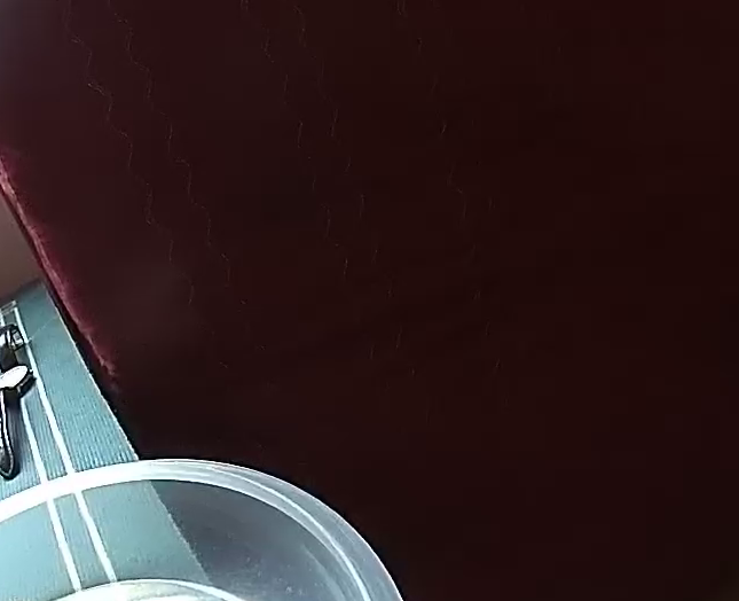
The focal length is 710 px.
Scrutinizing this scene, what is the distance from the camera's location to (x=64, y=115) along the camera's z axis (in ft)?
1.224

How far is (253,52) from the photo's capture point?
1.346 ft

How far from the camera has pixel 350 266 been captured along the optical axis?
471 mm

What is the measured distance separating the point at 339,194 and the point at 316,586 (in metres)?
0.312

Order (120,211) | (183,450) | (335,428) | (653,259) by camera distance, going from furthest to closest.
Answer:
1. (653,259)
2. (335,428)
3. (183,450)
4. (120,211)

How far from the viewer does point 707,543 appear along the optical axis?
80.2 cm

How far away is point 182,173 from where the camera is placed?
0.410 m

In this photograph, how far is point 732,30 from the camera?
24.59 inches

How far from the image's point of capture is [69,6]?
35.7 centimetres

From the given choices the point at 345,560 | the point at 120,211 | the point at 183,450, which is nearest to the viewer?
the point at 345,560

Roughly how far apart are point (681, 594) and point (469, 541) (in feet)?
1.405

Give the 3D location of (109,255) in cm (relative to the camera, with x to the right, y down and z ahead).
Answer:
(-15.3, -3.2, 40.3)

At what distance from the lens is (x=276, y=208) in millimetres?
440

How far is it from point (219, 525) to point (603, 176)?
1.510 feet

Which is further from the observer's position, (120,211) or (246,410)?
(246,410)

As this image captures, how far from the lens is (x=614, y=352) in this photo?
618 millimetres

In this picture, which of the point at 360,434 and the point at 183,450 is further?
the point at 360,434

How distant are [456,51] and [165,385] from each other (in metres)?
0.302

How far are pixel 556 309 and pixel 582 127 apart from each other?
15.1cm

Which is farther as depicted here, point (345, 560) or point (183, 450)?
point (183, 450)

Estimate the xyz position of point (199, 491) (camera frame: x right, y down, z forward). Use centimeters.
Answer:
(-5.6, 6.2, 22.1)

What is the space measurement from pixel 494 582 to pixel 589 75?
458mm

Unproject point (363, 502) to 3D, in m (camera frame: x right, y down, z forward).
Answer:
(-0.004, 0.153, 0.519)
